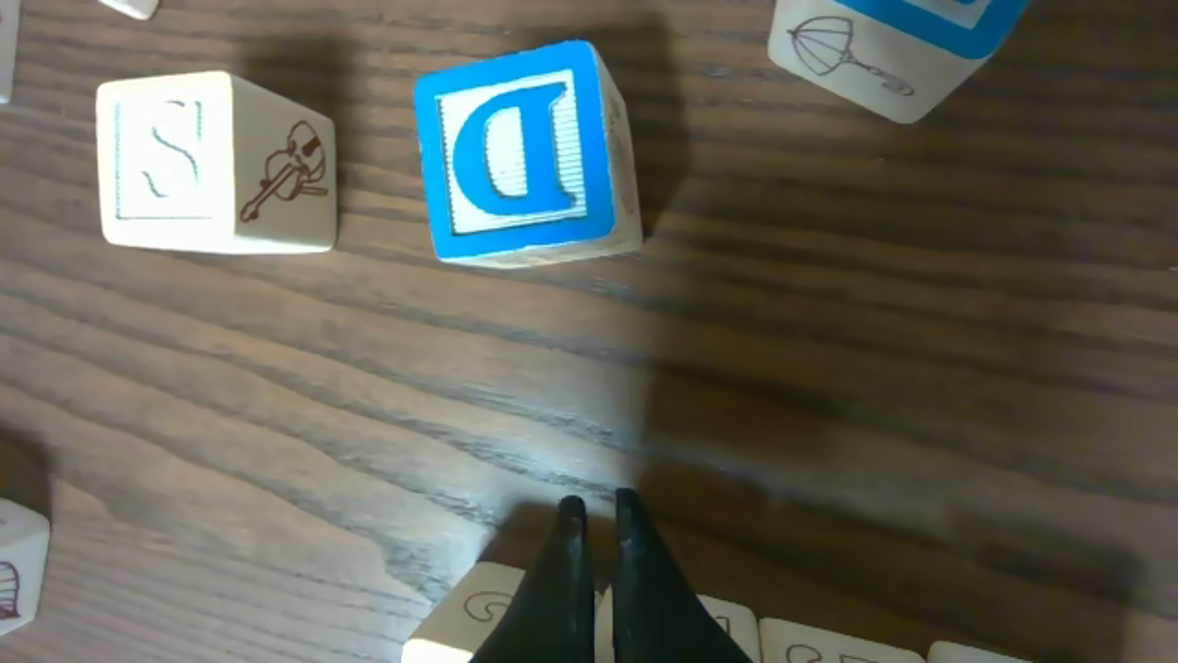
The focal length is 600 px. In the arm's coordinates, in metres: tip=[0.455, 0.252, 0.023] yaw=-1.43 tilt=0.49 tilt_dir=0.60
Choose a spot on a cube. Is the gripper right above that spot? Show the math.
Cube: at (214, 150)
Where the gripper would land: (614, 500)
Gap right in the image ≈ -0.065 m
Gap up in the image ≈ 0.066 m
Image right, in the arm's axes = (cos(yaw), sin(yaw)) = (cos(-1.43), sin(-1.43)) = (0.140, -0.990)
Image up, in the arm's axes = (-sin(yaw), cos(yaw)) = (0.990, 0.140)
Move = gap right · image right + gap up · image up = -0.065 · (0.140, -0.990) + 0.066 · (0.990, 0.140) = (0.056, 0.074) m
Target = tip + move = (0.455, 0.252) + (0.056, 0.074) = (0.511, 0.326) m
Distance to move = √(0.056² + 0.074²) = 0.093 m
Lined up (within 0.02 m)? 0.093 ≥ 0.02, so no
